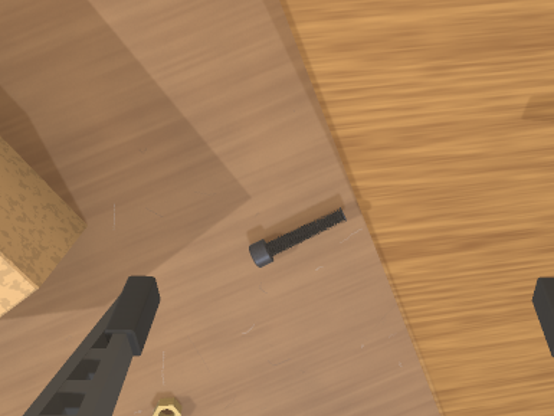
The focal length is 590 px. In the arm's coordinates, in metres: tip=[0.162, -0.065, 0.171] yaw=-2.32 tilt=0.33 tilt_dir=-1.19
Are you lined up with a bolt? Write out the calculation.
Bolt: at (291, 238)
Going straight down, the gripper lands at: (306, 166)
Gap right in the picture ≈ -0.008 m
Gap up in the picture ≈ -0.034 m
Picture right, in the arm's axes = (cos(yaw), sin(yaw)) = (cos(-2.32), sin(-2.32)) = (-0.681, -0.732)
Picture up, in the arm's axes = (-sin(yaw), cos(yaw)) = (0.732, -0.681)
Move = gap right × picture right + gap up × picture up = -0.008 × (-0.681, -0.732) + (-0.034) × (0.732, -0.681) = (-0.019, 0.029) m
Target = tip + move = (0.162, -0.065) + (-0.019, 0.029) = (0.143, -0.036) m
Length of the move = √((-0.019)² + 0.029²) = 0.035 m
Lined up (within 0.02 m)? 0.035 ≥ 0.02, so no
